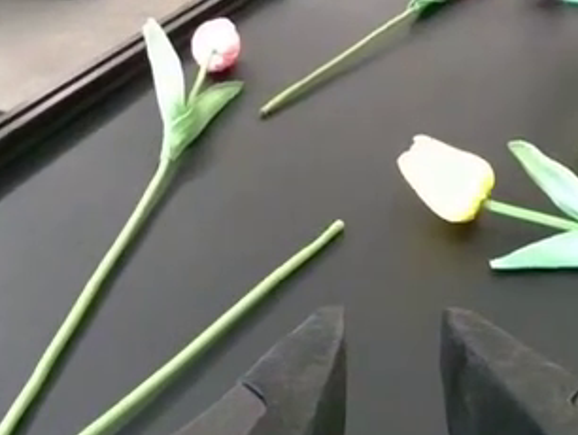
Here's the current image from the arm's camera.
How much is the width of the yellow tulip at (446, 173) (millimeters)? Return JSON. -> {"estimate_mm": 29}
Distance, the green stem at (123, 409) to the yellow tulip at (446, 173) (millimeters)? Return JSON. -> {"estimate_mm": 166}
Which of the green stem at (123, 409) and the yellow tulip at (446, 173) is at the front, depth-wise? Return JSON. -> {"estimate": "green stem"}
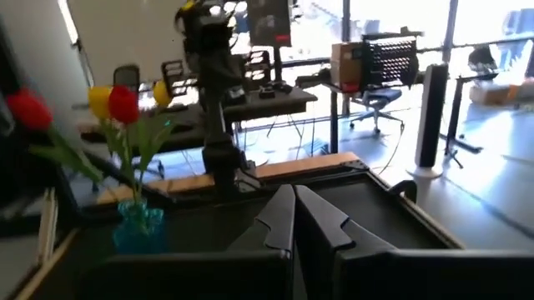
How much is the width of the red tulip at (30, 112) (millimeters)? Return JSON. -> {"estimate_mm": 34}
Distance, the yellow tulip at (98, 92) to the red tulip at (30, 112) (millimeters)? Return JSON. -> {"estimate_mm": 90}
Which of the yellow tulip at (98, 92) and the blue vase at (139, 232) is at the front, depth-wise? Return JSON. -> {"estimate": "yellow tulip"}
